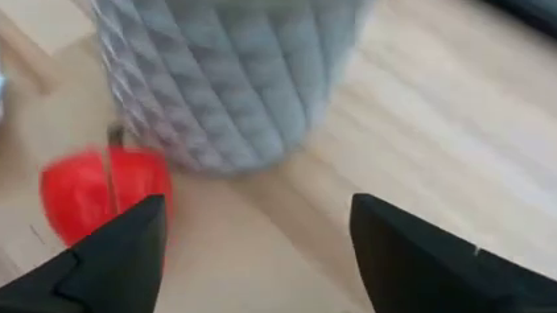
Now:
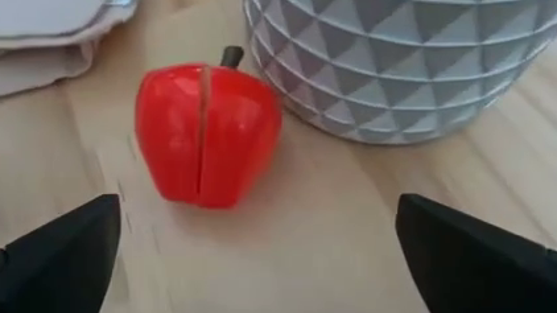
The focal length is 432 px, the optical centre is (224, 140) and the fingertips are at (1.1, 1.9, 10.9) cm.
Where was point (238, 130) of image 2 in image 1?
[138, 194]
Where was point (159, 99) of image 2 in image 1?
[65, 189]
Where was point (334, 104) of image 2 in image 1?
[209, 154]
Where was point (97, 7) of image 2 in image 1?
out of view
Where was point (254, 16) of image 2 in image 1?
[128, 97]
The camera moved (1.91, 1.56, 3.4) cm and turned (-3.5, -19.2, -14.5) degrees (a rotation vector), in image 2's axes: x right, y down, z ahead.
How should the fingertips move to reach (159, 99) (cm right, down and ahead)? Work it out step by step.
Same point in image 1: (65, 189)
Lens distortion: small
Without the rotation = (65, 189) rotated by (3.5, 19.2, 14.5) degrees = (212, 139)
Parallax in x = 212 - 159 = 53 px
Pixels from centre = 212 - 224 = -12 px
Depth = (focal length * move right - pixels from centre * move ahead) / parallax = (432 * 1.91 - (-12) * 3.4) / 53 = (825.12 - (-40.8)) / 53 = 865.92 / 53 = 16.3 cm
Right of the camera = (x - centre x) * depth / focal length = (159 - 224) * 16.3 / 432 = -2.5 cm
Down from the camera = (y - centre y) * depth / focal length = (99 - 140) * 16.3 / 432 = -1.5 cm
Offset = (right, down, depth) - fingertips = (-2.5, -1.5, 16.3) - (1.1, 1.9, 10.9) = (-3.6, -3.4, 5.4) cm
If I closed now, would that point be between the fingertips? no
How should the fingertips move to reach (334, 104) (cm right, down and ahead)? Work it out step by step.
Same point in image 1: (209, 154)
Lens distortion: small
Without the rotation = (209, 154) rotated by (3.5, 19.2, 14.5) degrees = (356, 142)
Parallax in y = 142 - 104 = 38 px
Pixels from centre = 142 - 140 = 2 px
Depth = (focal length * move down - pixels from centre * move ahead) / parallax = (432 * 1.56 - 2 * 3.4) / 38 = (673.92 - 6.8) / 38 = 667.12 / 38 = 17.6 cm
Right of the camera = (x - centre x) * depth / focal length = (334 - 224) * 17.6 / 432 = 4.5 cm
Down from the camera = (y - centre y) * depth / focal length = (104 - 140) * 17.6 / 432 = -1.5 cm
Offset = (right, down, depth) - fingertips = (4.5, -1.5, 17.6) - (1.1, 1.9, 10.9) = (3.4, -3.4, 6.7) cm
If I closed now, would that point be between the fingertips? no
